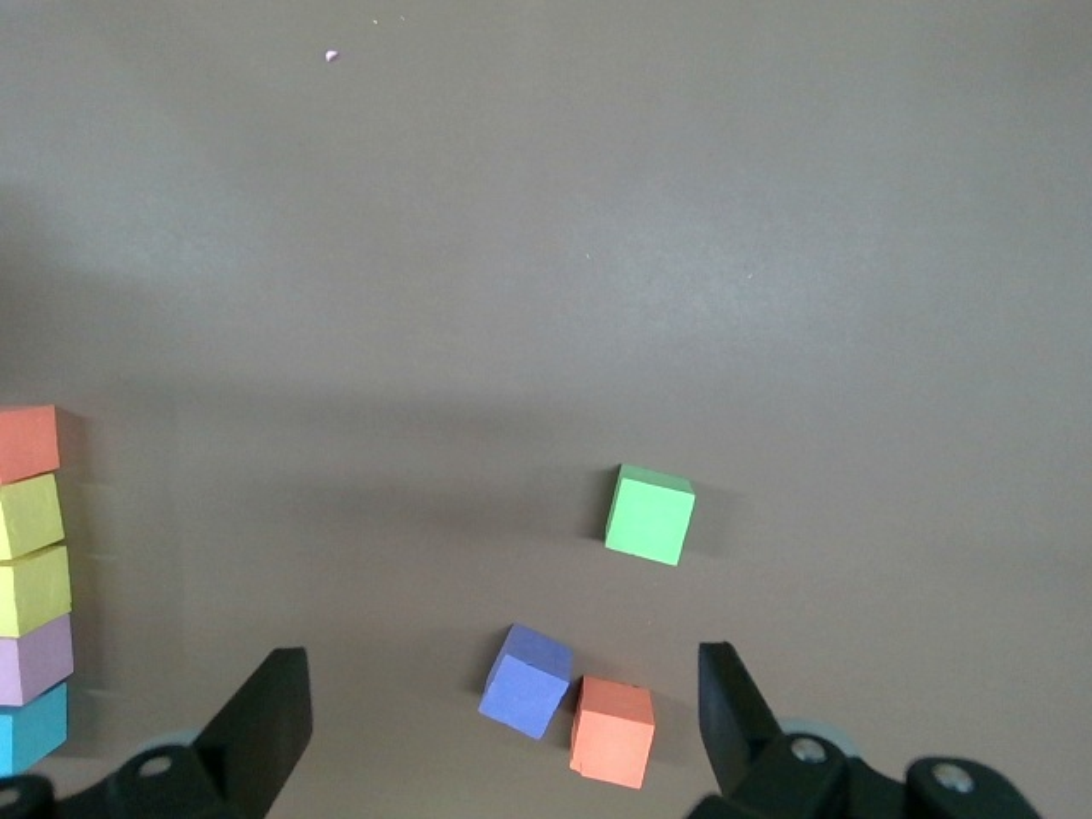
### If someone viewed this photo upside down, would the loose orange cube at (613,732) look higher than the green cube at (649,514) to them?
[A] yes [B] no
A

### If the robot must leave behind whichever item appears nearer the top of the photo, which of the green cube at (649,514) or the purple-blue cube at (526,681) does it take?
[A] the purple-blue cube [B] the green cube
A

